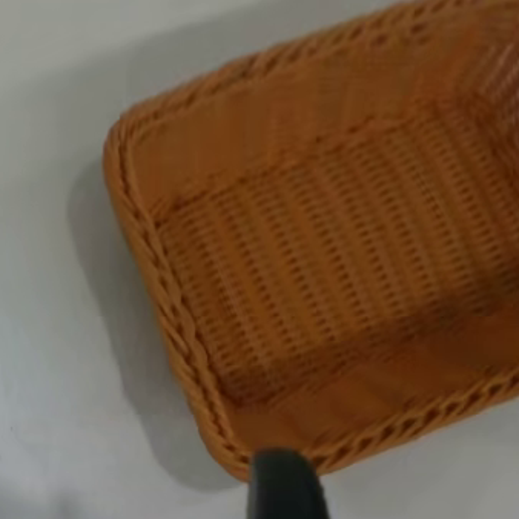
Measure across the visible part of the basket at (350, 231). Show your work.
Actual span: about 21.3 cm
Opposite edges: (326, 29), (470, 415)
Span in the image = sqrt((470 - 326)^2 + (415 - 29)^2) = 412 px
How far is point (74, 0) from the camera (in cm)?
56.9
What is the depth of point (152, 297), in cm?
44.6
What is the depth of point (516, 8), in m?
0.52
